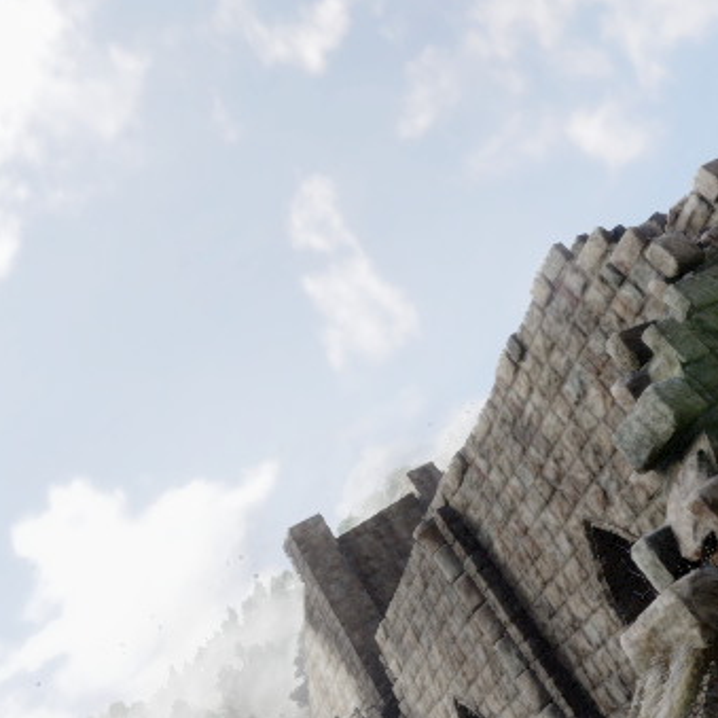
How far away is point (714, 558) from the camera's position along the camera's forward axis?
4813mm

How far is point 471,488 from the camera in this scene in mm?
14310

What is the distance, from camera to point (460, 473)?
14.3 metres

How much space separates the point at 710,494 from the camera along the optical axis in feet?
15.9

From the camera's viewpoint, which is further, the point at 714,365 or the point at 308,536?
the point at 308,536

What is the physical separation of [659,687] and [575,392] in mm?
6736

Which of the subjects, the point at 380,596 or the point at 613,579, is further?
the point at 380,596

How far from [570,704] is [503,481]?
3.94m

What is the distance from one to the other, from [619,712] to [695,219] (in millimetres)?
8988

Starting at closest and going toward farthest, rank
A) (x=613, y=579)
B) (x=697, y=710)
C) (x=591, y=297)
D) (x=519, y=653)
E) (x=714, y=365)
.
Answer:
(x=697, y=710) < (x=714, y=365) < (x=591, y=297) < (x=613, y=579) < (x=519, y=653)

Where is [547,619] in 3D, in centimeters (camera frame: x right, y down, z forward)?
(360, 471, 1346)

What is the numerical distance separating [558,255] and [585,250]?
532mm

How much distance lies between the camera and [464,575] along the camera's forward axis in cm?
1472

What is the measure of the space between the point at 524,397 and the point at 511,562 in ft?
12.6

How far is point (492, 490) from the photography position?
13714 millimetres

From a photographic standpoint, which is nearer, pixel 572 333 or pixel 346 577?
pixel 572 333

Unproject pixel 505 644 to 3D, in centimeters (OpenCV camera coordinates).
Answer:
(292, 535, 1411)

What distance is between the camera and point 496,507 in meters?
13.8

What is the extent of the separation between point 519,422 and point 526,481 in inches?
46.3

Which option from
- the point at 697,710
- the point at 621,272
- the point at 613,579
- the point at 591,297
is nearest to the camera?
the point at 697,710

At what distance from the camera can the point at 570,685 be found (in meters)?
13.4

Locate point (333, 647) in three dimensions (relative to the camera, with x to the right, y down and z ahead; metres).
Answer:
(-0.65, 9.51, 25.69)

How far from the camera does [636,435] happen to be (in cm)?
566
